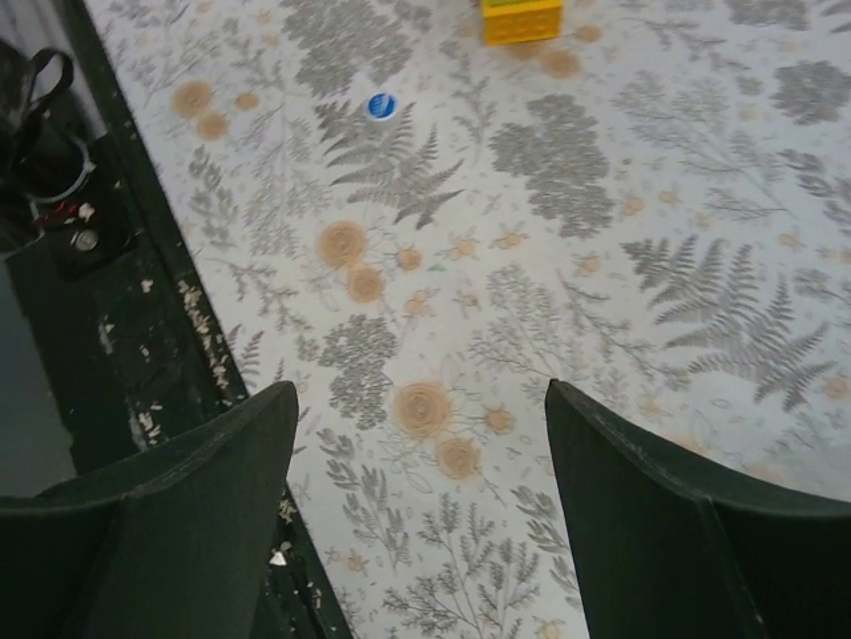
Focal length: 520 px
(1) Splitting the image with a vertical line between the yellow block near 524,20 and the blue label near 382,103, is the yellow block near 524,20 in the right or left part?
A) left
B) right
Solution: B
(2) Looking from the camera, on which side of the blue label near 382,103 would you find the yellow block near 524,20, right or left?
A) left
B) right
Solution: B
